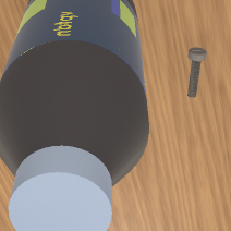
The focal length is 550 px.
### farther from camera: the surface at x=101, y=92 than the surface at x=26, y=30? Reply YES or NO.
NO.

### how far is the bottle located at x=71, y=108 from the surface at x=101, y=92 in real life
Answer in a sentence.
The distance is about 0.012 meters.

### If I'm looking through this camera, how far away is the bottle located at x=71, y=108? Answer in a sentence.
The camera is 0.171 meters from the bottle located at x=71, y=108.

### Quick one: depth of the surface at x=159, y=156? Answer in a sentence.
It's 0.325 meters away.

